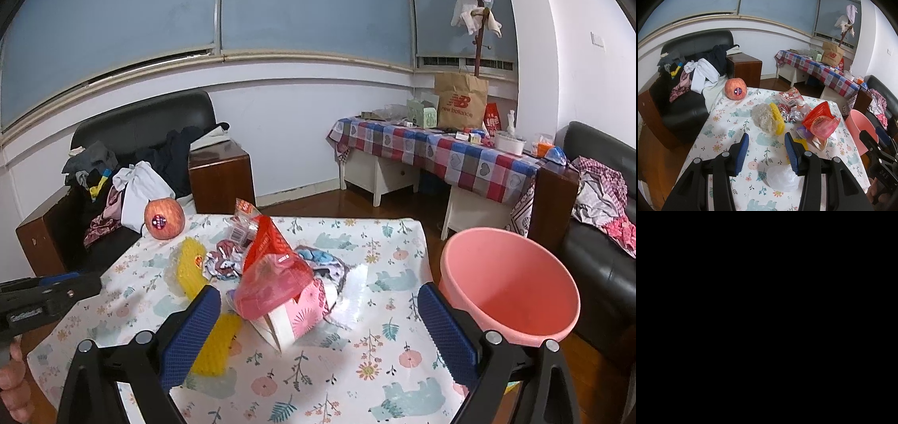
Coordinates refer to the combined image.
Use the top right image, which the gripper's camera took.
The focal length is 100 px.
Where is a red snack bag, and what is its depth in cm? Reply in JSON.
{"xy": [820, 121], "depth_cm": 24.2}
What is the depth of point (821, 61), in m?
1.248
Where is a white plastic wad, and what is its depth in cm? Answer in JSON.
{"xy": [782, 177], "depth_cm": 13.3}
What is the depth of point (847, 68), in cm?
122.5
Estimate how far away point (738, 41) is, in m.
1.000
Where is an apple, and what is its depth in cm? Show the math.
Location: (735, 88)
Endpoints: (734, 77), (737, 100)
Size in pixels = √((737 - 734)² + (100 - 77)²) = 23 px
Actual size ≈ 7.7 cm
Depth = focal length × actual size / size in pixels = 100 × 7.7 / 23 = 33.5 cm
